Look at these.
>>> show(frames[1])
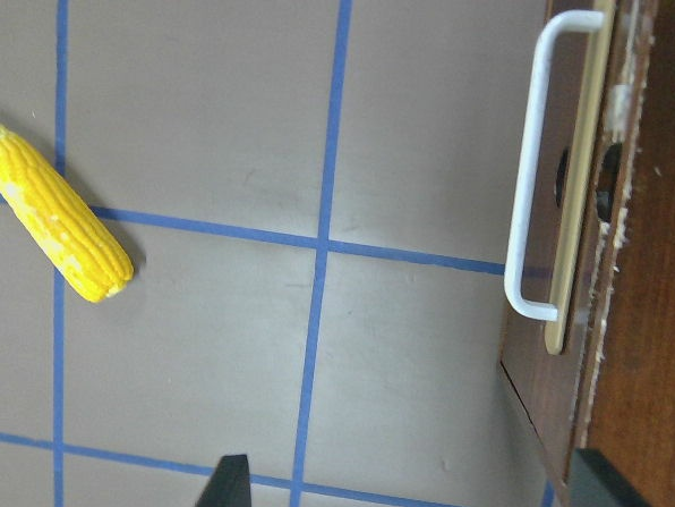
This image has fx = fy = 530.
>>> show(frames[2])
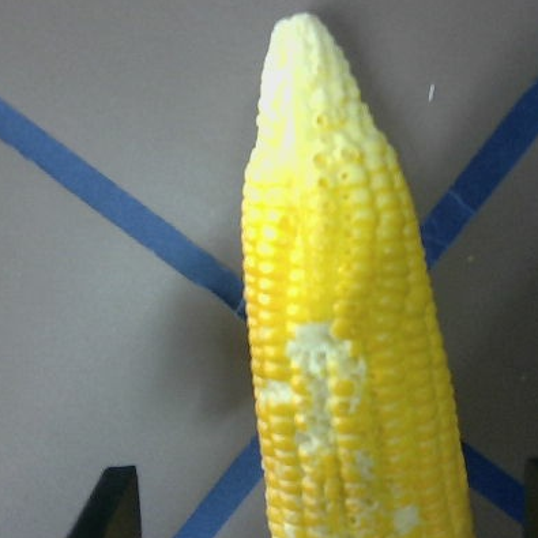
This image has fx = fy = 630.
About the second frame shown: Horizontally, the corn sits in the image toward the right.
